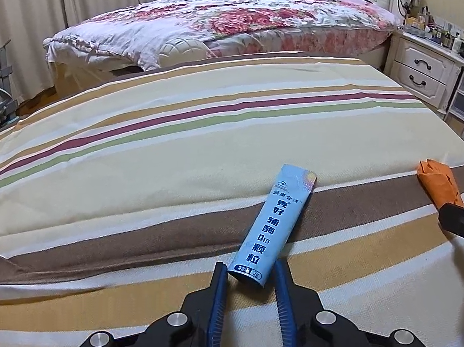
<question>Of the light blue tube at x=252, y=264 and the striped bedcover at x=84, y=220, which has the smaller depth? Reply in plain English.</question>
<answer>I'd say the light blue tube.</answer>
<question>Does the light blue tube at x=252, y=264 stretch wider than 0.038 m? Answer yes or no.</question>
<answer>No</answer>
